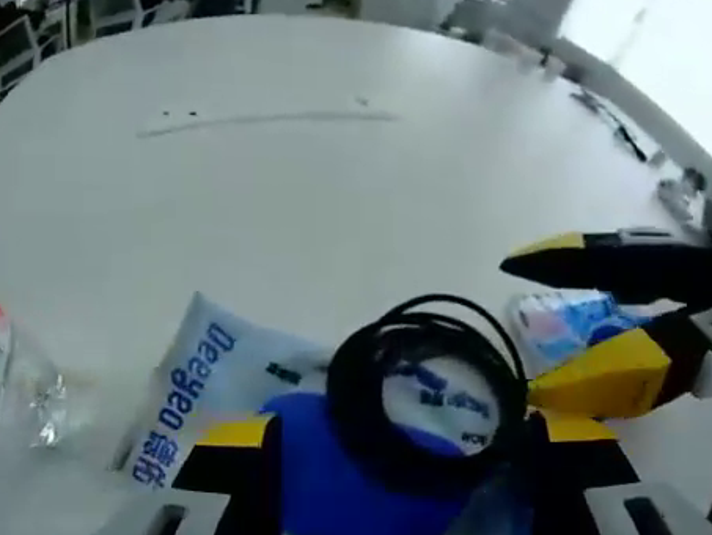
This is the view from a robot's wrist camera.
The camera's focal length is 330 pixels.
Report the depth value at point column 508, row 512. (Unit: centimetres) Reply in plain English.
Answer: The distance from the camera to point column 508, row 512 is 12.6 centimetres.
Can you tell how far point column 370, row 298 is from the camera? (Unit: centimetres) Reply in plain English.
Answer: Looking through the camera, point column 370, row 298 is about 20.6 centimetres away.
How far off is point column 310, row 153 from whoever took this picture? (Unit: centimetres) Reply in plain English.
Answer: Along the camera's viewing axis, point column 310, row 153 is 28.7 centimetres out.
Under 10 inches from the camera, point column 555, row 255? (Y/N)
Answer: Y.
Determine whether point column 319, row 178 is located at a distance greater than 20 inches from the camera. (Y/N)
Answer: N.
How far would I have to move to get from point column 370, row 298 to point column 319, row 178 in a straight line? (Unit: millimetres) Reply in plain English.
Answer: The direct distance between point column 370, row 298 and point column 319, row 178 works out to 117 millimetres.
